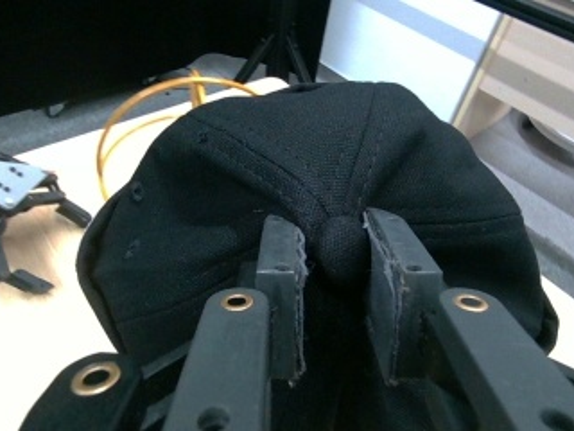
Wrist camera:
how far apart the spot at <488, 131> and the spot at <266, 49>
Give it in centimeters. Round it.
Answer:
108
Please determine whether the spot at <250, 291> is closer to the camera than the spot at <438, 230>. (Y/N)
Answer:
Y
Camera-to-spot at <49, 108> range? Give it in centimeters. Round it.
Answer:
158
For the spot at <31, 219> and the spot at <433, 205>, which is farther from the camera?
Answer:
spot at <31, 219>
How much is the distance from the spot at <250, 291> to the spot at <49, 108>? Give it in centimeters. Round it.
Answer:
183
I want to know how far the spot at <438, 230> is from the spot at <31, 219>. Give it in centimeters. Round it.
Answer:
52
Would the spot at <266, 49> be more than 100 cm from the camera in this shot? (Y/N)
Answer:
Y
